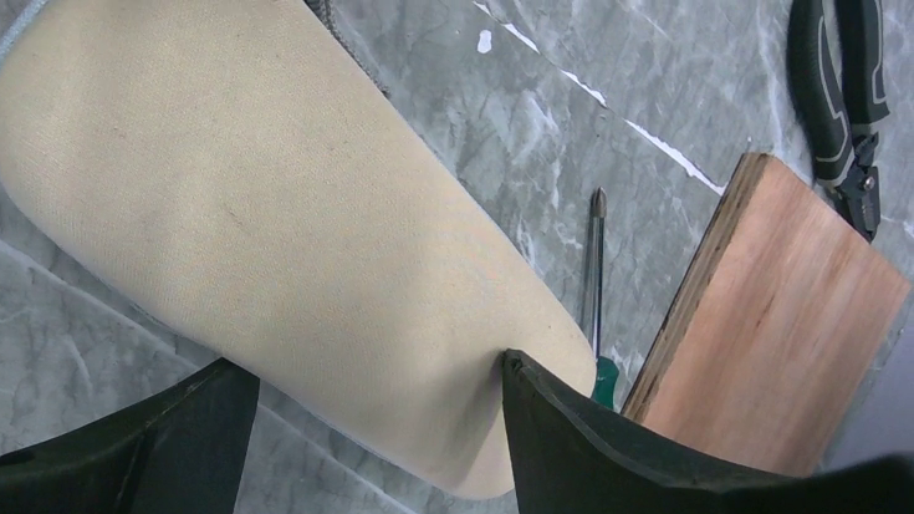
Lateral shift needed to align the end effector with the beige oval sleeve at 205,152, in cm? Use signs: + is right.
-3.0
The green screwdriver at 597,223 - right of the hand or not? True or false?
true
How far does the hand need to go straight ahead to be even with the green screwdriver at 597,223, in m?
0.084
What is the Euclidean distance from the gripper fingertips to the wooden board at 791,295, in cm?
26.7
